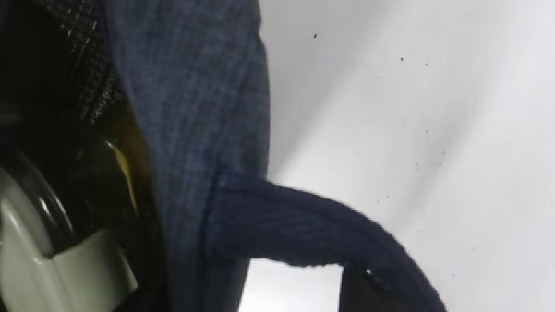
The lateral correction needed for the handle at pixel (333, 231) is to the right.
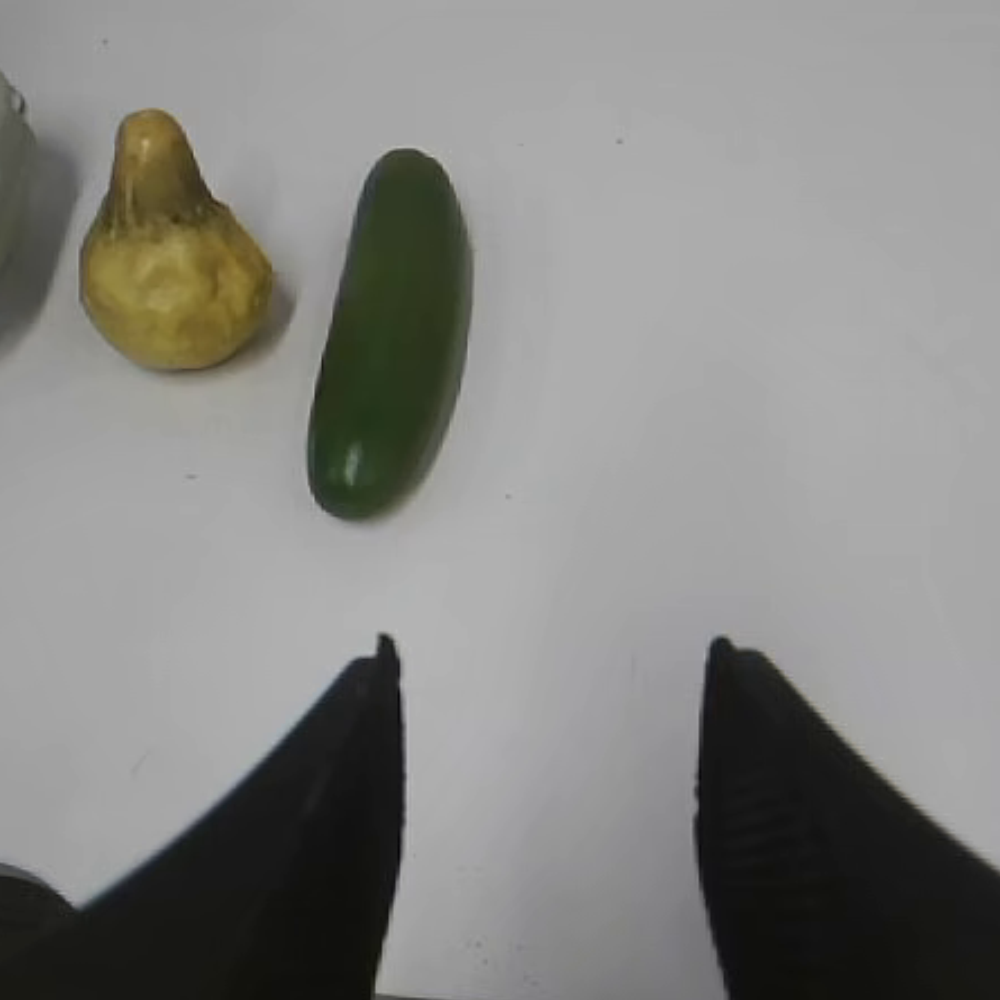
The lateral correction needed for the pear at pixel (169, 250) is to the left.
